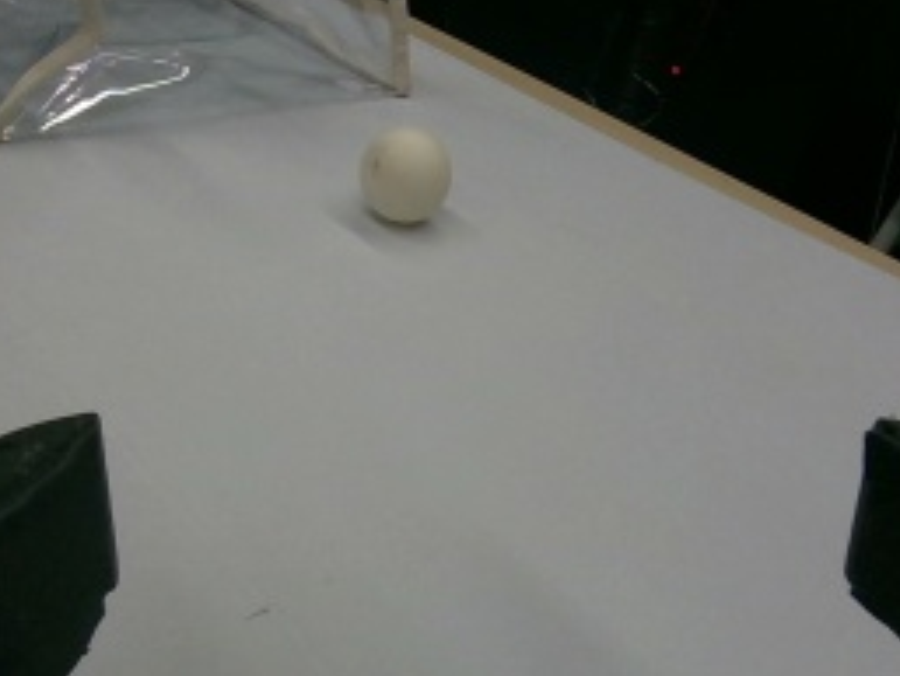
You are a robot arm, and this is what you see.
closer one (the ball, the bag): The ball
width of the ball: 38 mm
